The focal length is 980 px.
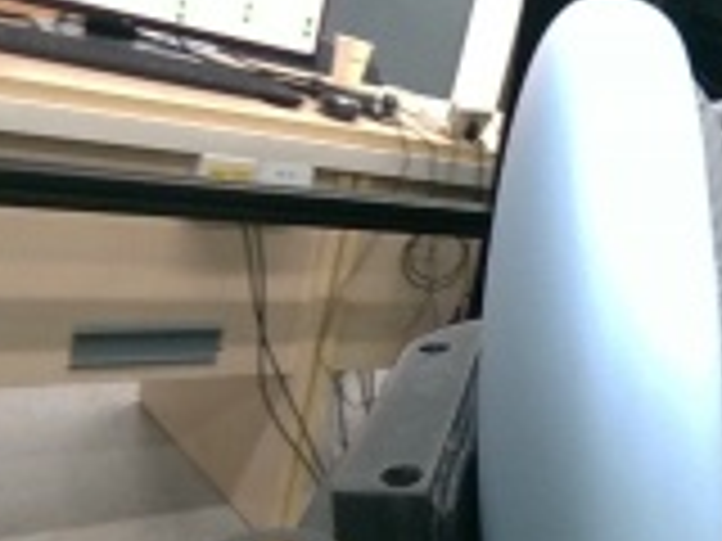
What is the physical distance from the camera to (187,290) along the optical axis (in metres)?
1.497

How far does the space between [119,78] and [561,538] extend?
1466 mm

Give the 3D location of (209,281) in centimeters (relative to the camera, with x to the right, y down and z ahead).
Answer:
(-20.7, 2.0, 150.8)

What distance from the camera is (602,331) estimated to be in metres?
0.072

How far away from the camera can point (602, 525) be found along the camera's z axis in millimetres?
69

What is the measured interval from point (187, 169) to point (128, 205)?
0.313 metres

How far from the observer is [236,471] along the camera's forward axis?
1798 mm

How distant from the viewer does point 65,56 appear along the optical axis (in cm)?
148.3

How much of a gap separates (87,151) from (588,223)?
1281 millimetres

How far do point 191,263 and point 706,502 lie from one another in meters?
1.440

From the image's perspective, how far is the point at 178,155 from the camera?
1364 millimetres

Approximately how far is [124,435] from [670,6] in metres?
1.298

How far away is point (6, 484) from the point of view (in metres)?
1.768

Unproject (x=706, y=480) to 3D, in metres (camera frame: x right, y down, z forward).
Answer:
(0.025, 0.015, 0.067)

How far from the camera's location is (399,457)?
0.088m

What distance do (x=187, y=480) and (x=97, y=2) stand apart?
83.0 cm

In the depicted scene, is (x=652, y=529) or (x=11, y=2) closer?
(x=652, y=529)

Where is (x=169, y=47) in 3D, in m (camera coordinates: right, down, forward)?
(-0.289, -0.352, 1.696)

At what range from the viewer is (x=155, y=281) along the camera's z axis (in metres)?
1.470
